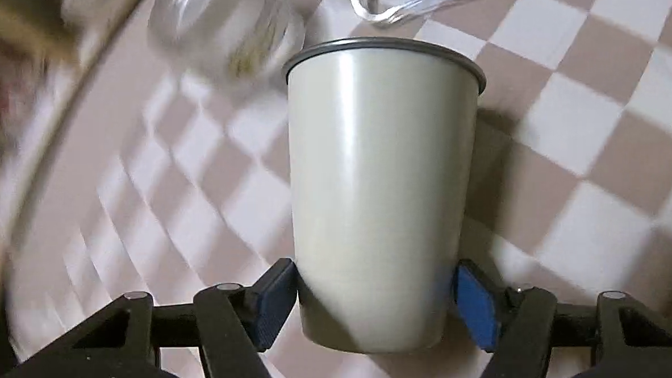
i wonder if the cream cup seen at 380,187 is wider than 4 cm Yep.
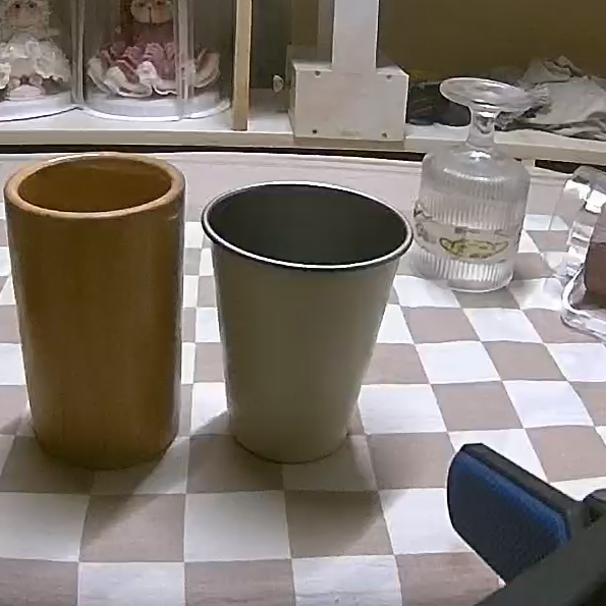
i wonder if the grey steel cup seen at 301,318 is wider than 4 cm Yep.
